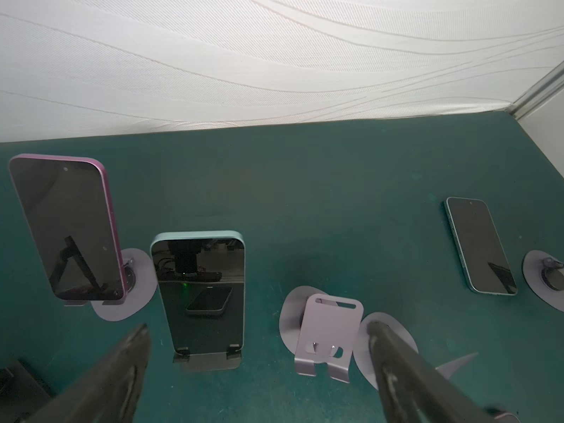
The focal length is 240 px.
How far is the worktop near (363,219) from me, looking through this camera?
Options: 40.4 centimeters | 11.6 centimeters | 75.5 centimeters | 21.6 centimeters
40.4 centimeters
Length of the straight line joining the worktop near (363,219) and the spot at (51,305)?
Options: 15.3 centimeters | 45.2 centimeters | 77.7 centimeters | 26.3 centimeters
45.2 centimeters
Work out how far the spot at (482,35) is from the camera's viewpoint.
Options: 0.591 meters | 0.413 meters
0.413 meters
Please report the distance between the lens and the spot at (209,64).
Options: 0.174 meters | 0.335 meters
0.335 meters
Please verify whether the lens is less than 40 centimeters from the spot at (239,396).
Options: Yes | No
Yes
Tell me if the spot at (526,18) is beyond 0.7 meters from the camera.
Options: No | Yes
No
